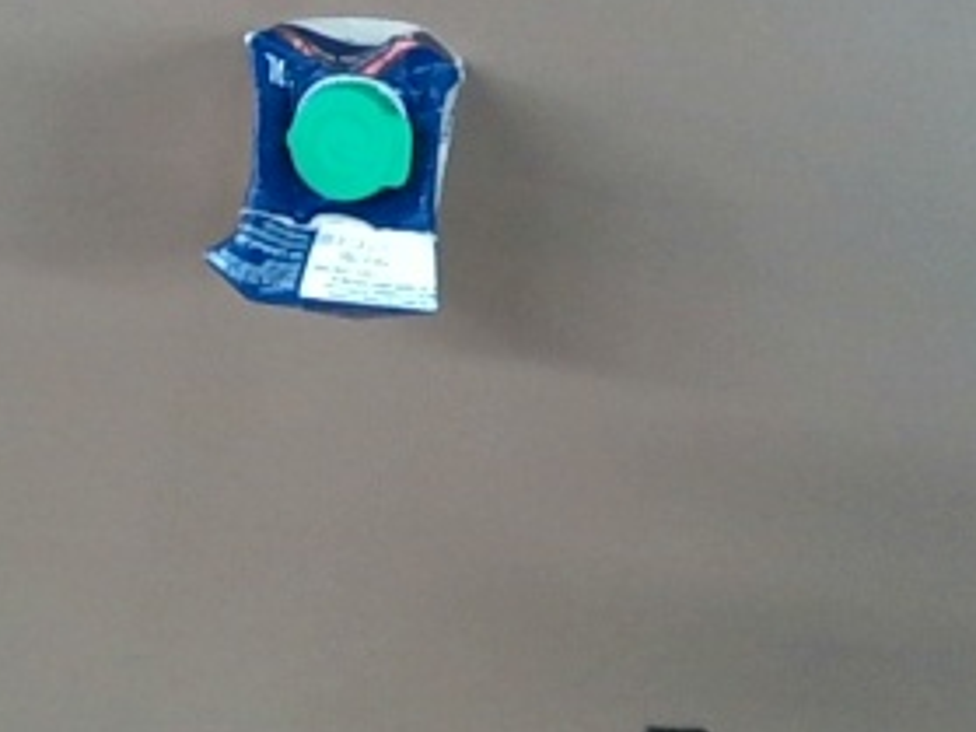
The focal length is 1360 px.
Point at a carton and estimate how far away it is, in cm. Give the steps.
Location: (344, 169)
Edge pixels: (252, 152), (443, 176)
Size in pixels = √((443 − 252)² + (176 − 152)²) = 193 px
Physical size ≈ 5.4 cm
Depth = focal length × physical size / size in pixels = 1360 × 5.4 / 193 = 38.1 cm
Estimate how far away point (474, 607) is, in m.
0.593
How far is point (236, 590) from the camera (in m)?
0.598
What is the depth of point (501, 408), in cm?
57.7
